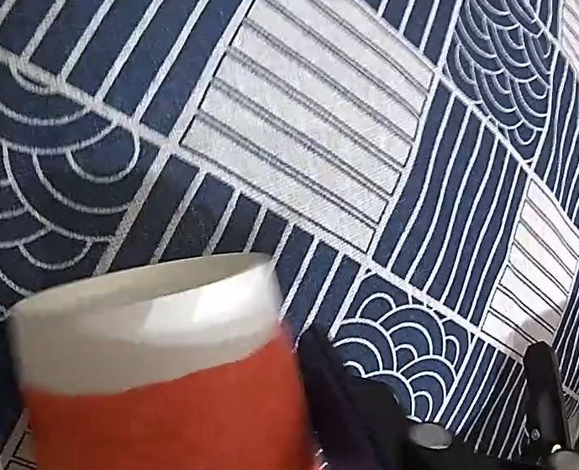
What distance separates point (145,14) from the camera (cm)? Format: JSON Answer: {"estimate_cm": 12.1}
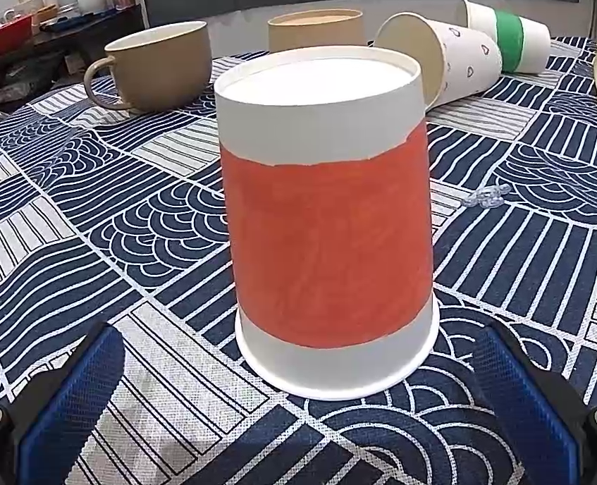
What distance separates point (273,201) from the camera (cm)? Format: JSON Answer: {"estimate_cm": 9.9}
